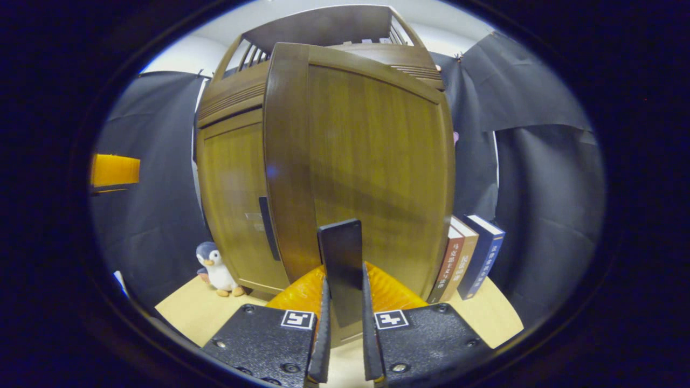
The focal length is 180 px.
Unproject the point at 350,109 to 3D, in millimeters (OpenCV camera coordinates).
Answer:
(3, -69, 105)

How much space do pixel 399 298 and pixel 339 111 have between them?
0.133m

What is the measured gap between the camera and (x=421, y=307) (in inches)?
2.30

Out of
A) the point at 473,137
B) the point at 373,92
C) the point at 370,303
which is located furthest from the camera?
the point at 473,137

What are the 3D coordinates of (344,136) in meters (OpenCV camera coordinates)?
(-0.001, -0.047, 0.109)

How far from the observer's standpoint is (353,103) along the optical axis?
4.12 inches

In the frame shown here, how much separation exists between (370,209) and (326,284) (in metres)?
0.070

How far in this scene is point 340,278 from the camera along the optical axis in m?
0.100

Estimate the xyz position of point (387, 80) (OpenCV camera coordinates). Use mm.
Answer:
(34, -109, 107)

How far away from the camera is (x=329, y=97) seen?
96mm

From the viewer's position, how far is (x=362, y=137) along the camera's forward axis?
115 millimetres

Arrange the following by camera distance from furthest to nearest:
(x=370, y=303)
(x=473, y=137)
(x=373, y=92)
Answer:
(x=473, y=137), (x=373, y=92), (x=370, y=303)

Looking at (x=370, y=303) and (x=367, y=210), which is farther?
(x=367, y=210)

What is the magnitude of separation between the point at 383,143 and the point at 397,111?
0.115ft

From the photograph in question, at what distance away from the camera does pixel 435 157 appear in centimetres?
14.0

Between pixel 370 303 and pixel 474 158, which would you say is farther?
pixel 474 158

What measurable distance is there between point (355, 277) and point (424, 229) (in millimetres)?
94

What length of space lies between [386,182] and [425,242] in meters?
0.091

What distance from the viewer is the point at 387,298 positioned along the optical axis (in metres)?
0.076

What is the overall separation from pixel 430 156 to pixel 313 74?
0.402 feet

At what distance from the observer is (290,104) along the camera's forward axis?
8.1 cm

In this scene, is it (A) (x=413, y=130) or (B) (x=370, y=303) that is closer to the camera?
(B) (x=370, y=303)

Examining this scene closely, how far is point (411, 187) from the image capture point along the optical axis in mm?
140
